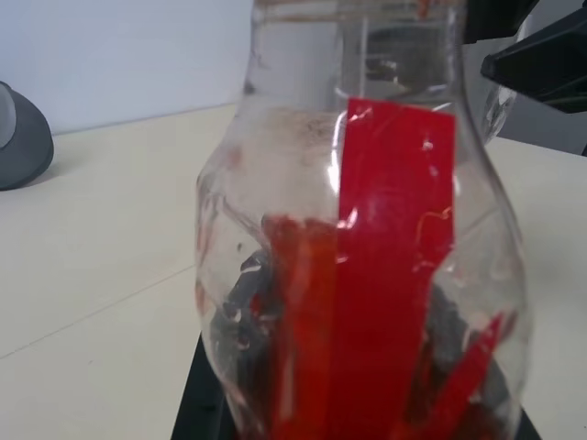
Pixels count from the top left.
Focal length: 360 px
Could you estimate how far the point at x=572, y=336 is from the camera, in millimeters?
About 232 millimeters.

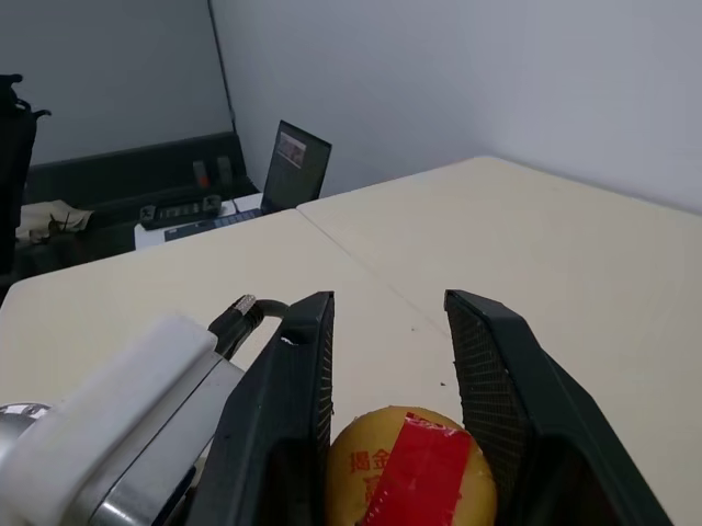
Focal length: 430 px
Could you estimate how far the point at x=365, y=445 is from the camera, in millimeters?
About 70 millimeters.

